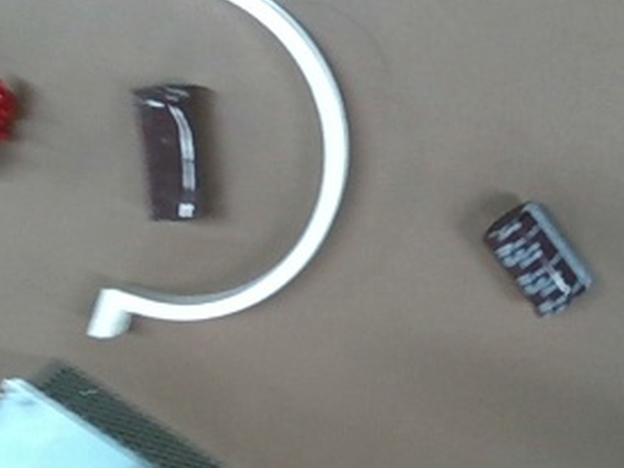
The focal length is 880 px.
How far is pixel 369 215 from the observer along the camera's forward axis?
1.384 ft

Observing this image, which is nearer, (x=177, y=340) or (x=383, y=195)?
(x=383, y=195)

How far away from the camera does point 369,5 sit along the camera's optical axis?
15.82 inches

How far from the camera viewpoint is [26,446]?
432 millimetres

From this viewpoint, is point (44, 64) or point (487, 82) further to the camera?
point (44, 64)

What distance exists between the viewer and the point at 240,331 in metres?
0.44

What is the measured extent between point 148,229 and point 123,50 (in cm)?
8.7

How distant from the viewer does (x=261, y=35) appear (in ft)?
1.35

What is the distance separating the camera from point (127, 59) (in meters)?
0.42

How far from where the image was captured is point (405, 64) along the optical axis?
405 mm

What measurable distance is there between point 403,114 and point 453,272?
0.262 ft

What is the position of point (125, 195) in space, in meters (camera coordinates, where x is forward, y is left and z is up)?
(0.437, 0.091, 0.019)

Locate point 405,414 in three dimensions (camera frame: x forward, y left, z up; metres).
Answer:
(0.440, -0.048, -0.091)

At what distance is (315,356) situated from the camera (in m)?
0.44

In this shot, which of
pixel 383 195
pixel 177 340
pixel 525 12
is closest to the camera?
pixel 525 12

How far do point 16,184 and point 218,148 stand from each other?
104 mm

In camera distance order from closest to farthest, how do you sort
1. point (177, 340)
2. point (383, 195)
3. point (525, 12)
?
point (525, 12)
point (383, 195)
point (177, 340)

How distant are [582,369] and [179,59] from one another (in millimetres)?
245

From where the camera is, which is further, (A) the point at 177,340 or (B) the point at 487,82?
(A) the point at 177,340

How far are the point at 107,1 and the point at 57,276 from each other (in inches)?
5.46

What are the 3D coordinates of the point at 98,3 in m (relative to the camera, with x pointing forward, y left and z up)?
(0.420, 0.100, 0.108)

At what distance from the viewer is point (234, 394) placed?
45.1 cm

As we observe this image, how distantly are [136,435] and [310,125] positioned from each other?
0.18 meters
